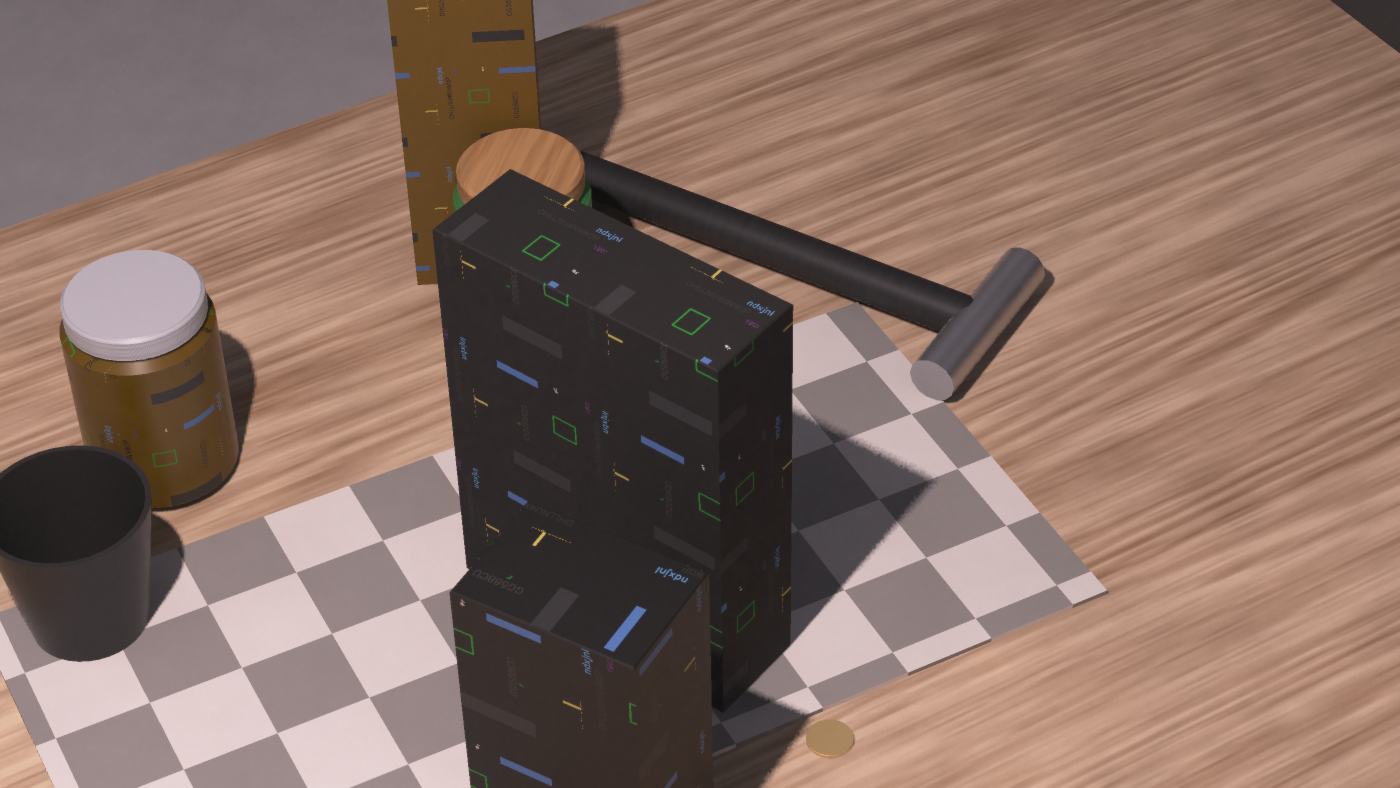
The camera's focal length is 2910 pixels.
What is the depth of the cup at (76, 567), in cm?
144.8
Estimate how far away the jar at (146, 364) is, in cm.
153.4
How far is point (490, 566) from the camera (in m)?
1.27
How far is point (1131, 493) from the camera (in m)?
1.53
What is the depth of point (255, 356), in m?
1.62
